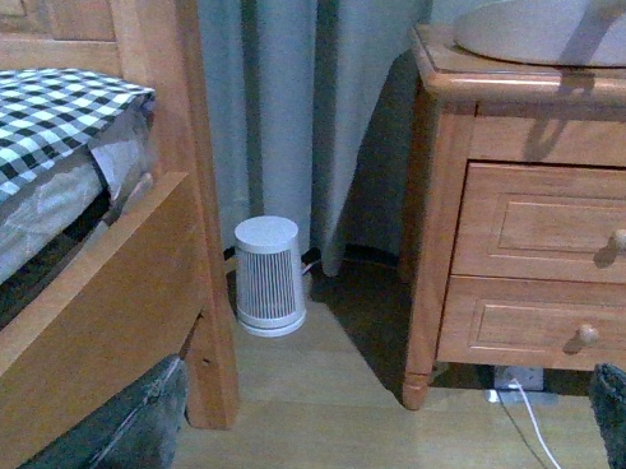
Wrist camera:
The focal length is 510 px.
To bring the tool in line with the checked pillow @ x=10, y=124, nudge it left.
